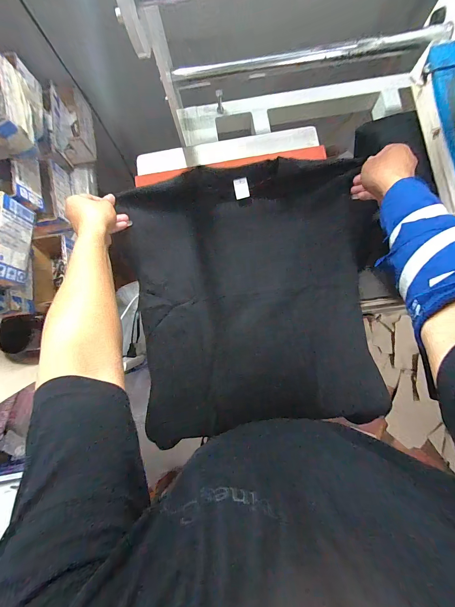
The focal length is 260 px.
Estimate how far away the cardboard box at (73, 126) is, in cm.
66.9
